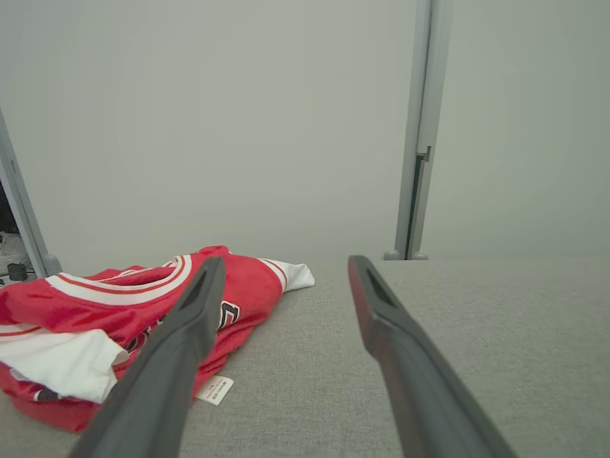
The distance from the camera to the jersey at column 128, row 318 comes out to 240 millimetres.
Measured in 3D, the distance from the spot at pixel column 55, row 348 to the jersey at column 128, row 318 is 53 millimetres.
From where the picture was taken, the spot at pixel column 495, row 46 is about 635 millimetres away.
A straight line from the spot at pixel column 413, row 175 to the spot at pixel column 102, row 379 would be 713 millimetres long.
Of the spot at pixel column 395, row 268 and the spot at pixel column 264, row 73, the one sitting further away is the spot at pixel column 264, row 73.
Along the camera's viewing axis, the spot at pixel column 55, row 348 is 212 millimetres out.
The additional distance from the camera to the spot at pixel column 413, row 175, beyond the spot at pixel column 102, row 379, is 553 millimetres.
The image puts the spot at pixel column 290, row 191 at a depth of 764 millimetres.
